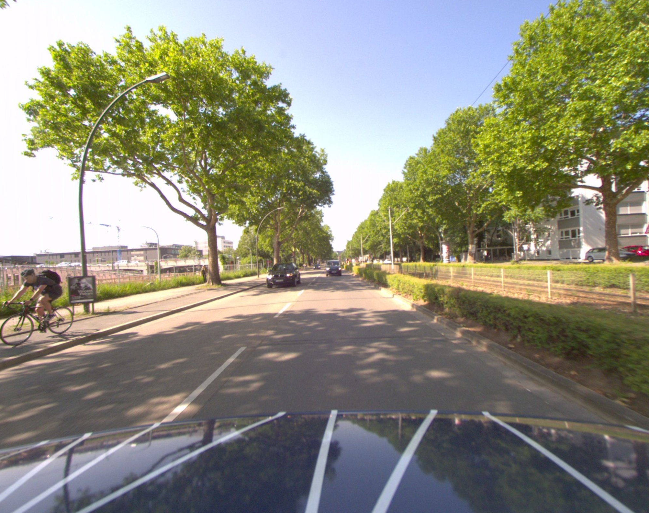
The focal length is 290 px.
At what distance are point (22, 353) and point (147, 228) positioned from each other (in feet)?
58.8

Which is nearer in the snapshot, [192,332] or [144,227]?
[192,332]

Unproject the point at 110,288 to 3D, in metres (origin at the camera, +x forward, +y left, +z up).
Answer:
(17.03, 12.05, -1.83)

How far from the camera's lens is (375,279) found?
18823mm

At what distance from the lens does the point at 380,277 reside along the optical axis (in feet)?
56.3

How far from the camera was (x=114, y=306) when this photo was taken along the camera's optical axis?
13.5 meters

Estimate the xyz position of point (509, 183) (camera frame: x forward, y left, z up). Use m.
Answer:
(25.10, -16.01, 6.28)

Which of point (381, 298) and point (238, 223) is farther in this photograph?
point (238, 223)

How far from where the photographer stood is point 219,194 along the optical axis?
81.6 ft

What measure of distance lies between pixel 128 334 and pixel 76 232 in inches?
190

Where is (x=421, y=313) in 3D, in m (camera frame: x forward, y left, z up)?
(8.42, -2.84, -1.65)

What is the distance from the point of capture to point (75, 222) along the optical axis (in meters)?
10.4

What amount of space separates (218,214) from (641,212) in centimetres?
5184

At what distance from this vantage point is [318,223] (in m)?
69.0

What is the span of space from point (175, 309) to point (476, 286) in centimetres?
1382

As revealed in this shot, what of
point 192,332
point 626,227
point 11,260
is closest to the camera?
point 192,332

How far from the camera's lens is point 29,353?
6502 millimetres

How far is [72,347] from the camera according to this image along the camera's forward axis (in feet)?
22.8

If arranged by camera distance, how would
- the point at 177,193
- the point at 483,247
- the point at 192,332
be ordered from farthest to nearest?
the point at 483,247 > the point at 177,193 > the point at 192,332

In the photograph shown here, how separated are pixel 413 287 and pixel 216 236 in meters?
16.5

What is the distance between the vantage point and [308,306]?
11.4 m

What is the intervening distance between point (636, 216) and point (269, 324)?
170 feet

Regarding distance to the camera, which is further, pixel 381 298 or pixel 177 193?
pixel 177 193
